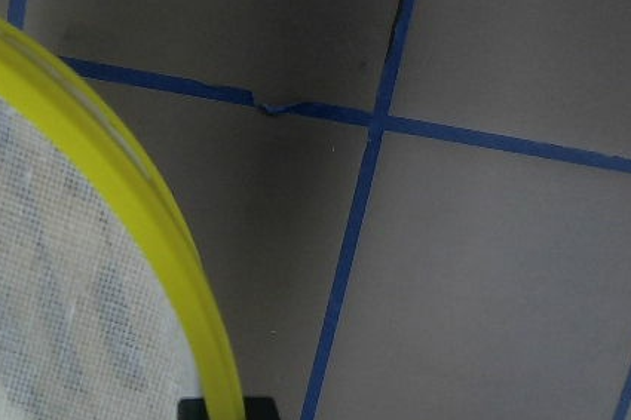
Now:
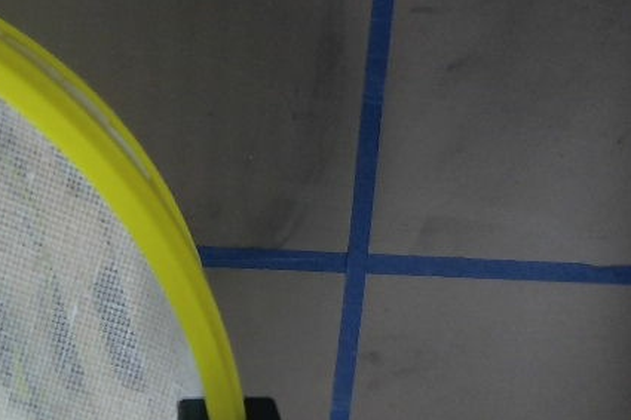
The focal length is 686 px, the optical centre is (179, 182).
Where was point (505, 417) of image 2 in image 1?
hidden
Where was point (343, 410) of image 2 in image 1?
out of view
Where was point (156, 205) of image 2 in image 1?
moved
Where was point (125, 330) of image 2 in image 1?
moved
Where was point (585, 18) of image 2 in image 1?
out of view
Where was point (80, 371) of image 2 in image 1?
moved
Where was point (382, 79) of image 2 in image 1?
out of view
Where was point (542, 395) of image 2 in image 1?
hidden
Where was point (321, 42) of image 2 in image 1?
out of view
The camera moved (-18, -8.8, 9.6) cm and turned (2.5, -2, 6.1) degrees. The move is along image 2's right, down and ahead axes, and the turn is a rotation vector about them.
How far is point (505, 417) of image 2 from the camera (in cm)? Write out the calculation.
Match in image 1: hidden, so can't triangulate
Estimated depth ≈ 34.8 cm
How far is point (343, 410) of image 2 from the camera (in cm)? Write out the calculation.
Match in image 1: out of view, so can't triangulate
Estimated depth ≈ 34.0 cm
